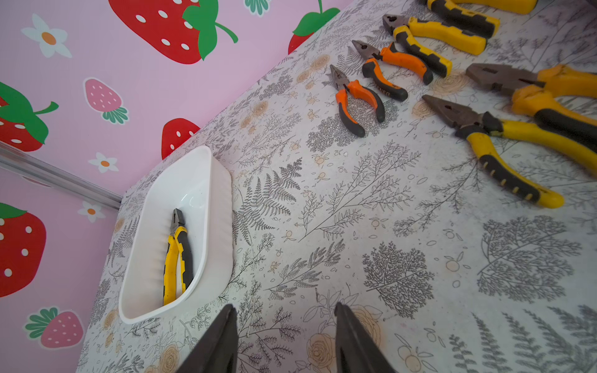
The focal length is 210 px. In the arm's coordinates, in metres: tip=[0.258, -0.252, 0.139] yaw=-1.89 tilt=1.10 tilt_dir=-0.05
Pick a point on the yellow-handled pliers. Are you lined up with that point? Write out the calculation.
Yellow-handled pliers: at (179, 247)
Spot straight below the gripper: (357, 322)
Gap right in the picture ≈ -0.264 m
Gap up in the picture ≈ 0.103 m
Picture right, in the arm's axes = (cos(yaw), sin(yaw)) = (cos(-1.89), sin(-1.89)) = (-0.314, -0.949)
Picture up, in the arm's axes = (-sin(yaw), cos(yaw)) = (0.949, -0.314)
Move = gap right * picture right + gap up * picture up = -0.264 * (-0.314, -0.949) + 0.103 * (0.949, -0.314) = (0.181, 0.218) m
New position = tip + move = (0.258, -0.252) + (0.181, 0.218) = (0.439, -0.034) m
Distance to move = sqrt(0.181^2 + 0.218^2) = 0.283 m
Lined up (within 0.02 m)? 0.283 >= 0.02, so no
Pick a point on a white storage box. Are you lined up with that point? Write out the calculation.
White storage box: at (193, 185)
Spot straight below the gripper: (357, 322)
Gap right in the picture ≈ -0.278 m
Gap up in the picture ≈ 0.223 m
Picture right, in the arm's axes = (cos(yaw), sin(yaw)) = (cos(-1.89), sin(-1.89)) = (-0.314, -0.949)
Picture up, in the arm's axes = (-sin(yaw), cos(yaw)) = (0.949, -0.314)
Move = gap right * picture right + gap up * picture up = -0.278 * (-0.314, -0.949) + 0.223 * (0.949, -0.314) = (0.299, 0.194) m
New position = tip + move = (0.258, -0.252) + (0.299, 0.194) = (0.557, -0.058) m
Distance to move = sqrt(0.299^2 + 0.194^2) = 0.356 m
Lined up (within 0.02 m)? 0.356 >= 0.02, so no
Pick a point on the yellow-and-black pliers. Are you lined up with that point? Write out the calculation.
Yellow-and-black pliers: at (477, 126)
Spot straight below the gripper: (357, 322)
Gap right in the picture ≈ 0.145 m
Gap up in the picture ≈ 0.151 m
Picture right, in the arm's axes = (cos(yaw), sin(yaw)) = (cos(-1.89), sin(-1.89)) = (-0.314, -0.949)
Picture up, in the arm's axes = (-sin(yaw), cos(yaw)) = (0.949, -0.314)
Move = gap right * picture right + gap up * picture up = 0.145 * (-0.314, -0.949) + 0.151 * (0.949, -0.314) = (0.098, -0.185) m
New position = tip + move = (0.258, -0.252) + (0.098, -0.185) = (0.356, -0.437) m
Distance to move = sqrt(0.098^2 + (-0.185)^2) = 0.209 m
Lined up (within 0.02 m)? 0.209 >= 0.02, so no
